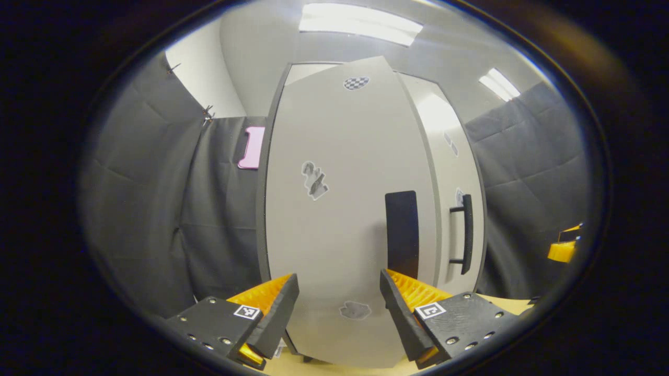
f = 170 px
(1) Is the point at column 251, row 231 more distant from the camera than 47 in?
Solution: Nope
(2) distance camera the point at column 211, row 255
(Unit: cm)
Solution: About 68.3 cm
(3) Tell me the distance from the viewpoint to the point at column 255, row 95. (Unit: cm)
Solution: About 222.9 cm
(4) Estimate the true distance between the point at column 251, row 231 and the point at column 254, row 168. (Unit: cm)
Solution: About 45.5 cm
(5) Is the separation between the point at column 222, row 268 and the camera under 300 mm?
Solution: Nope
